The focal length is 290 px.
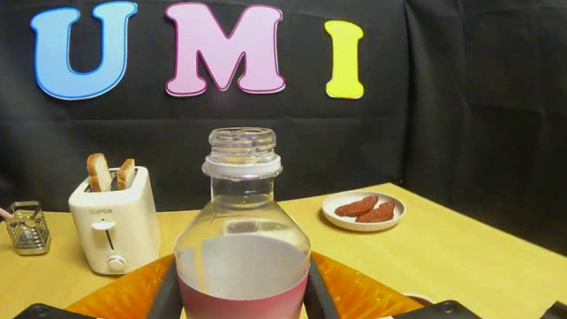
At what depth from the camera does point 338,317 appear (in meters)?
0.089

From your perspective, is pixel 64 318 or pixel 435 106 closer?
pixel 64 318

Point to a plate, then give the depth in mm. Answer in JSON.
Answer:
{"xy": [343, 223], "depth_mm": 585}

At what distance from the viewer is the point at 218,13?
673 millimetres

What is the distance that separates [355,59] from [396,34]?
279 millimetres

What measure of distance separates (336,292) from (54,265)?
52.1 cm

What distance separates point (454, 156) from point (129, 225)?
41.44 inches

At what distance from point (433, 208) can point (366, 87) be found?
1.726 feet

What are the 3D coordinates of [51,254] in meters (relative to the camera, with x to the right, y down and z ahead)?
(-0.432, 0.225, 0.394)

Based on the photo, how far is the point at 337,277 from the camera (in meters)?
0.121

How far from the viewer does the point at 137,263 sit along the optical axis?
1.262 feet

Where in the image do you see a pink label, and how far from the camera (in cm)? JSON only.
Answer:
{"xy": [242, 275], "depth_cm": 10.4}

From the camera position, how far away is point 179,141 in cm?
69.9

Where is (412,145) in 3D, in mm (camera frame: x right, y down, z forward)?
(528, -56, 1105)

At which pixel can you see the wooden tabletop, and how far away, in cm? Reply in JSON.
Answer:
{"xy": [462, 257], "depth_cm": 44.5}

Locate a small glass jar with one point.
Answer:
[28,229]

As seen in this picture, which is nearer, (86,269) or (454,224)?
(86,269)

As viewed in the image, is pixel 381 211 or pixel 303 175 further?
pixel 303 175

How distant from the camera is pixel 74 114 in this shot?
56.2cm

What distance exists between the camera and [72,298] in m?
0.300

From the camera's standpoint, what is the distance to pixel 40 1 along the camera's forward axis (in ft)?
1.428

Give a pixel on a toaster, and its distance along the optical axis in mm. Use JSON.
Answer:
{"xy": [115, 220], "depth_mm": 352}
